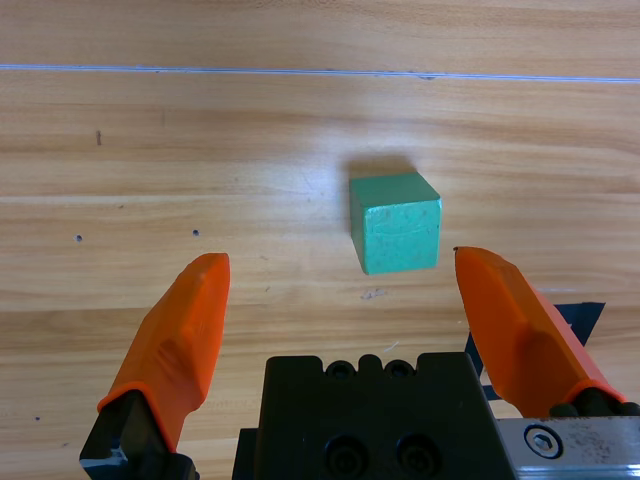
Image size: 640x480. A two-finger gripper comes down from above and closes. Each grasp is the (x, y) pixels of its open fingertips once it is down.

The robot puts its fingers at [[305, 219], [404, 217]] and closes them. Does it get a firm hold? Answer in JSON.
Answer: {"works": false, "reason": "finger_hits_object"}

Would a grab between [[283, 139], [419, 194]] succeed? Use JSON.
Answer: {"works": false, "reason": "finger_hits_object"}

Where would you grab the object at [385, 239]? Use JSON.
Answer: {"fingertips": [[326, 176], [449, 237]]}

